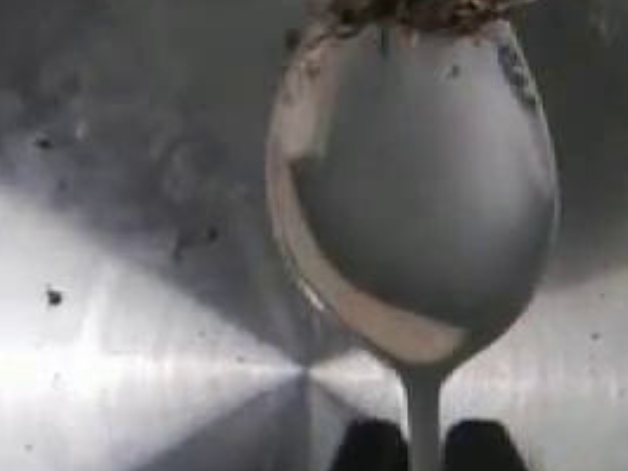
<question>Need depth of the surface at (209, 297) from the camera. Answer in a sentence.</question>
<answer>The surface at (209, 297) sits 7.5 in from the camera.</answer>
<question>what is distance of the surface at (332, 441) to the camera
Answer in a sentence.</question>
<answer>The z-distance from the camera to the surface at (332, 441) is 7.5 in.</answer>
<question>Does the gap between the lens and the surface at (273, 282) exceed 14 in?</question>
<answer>No.</answer>
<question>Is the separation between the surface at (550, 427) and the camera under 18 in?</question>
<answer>Yes.</answer>
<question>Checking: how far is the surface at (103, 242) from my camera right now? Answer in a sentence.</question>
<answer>Measured from the camera, the surface at (103, 242) is 7.5 in away.</answer>
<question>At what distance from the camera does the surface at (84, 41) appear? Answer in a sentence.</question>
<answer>Measured from the camera, the surface at (84, 41) is 7.6 in away.</answer>
